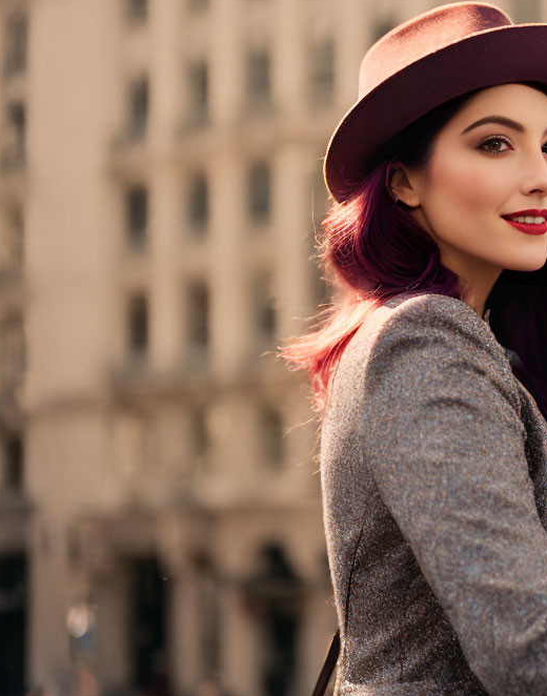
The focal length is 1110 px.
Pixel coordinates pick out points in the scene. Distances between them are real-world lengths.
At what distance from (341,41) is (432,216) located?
25.2m

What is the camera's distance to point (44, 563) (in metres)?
29.3

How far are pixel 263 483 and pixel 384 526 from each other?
80.5 ft

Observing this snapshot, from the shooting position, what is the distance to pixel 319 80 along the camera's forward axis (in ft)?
86.4

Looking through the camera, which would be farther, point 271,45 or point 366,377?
point 271,45

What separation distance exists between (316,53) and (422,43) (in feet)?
83.9

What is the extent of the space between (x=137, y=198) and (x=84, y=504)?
8.09 m

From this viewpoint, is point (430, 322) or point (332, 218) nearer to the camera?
point (430, 322)

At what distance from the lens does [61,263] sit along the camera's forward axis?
2951cm

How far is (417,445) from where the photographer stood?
1.34 m

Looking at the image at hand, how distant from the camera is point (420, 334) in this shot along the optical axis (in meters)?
1.43

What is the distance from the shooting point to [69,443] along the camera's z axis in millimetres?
29173

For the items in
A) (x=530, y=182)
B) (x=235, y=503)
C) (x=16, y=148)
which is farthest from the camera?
(x=16, y=148)

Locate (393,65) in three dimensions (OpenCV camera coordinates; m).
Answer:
(0.18, -0.43, 1.69)

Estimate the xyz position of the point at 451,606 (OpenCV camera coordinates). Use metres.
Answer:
(0.21, 0.30, 1.29)

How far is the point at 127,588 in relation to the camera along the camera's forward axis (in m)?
28.5

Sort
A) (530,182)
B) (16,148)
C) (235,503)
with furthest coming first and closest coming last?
(16,148) → (235,503) → (530,182)

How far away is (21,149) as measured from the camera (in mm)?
31343

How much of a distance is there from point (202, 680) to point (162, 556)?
3192 millimetres

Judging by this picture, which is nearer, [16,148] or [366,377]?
[366,377]

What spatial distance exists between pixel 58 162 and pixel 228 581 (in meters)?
12.0

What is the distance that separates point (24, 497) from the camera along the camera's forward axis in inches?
1174

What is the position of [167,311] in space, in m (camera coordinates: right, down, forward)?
(-2.64, -0.91, 27.70)
